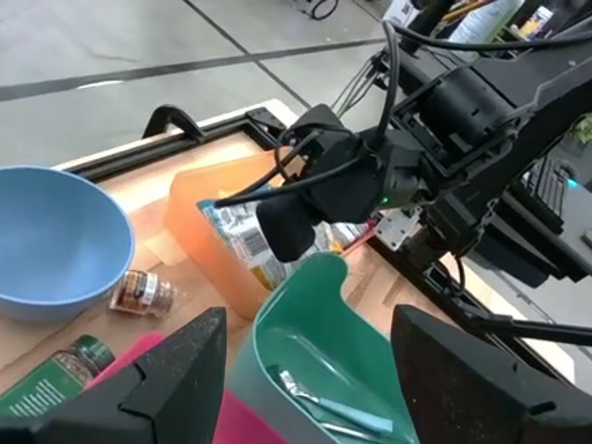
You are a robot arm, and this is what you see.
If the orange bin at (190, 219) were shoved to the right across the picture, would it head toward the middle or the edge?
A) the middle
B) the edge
A) the middle
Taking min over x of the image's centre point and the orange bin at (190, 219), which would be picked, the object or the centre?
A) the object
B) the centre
A) the object
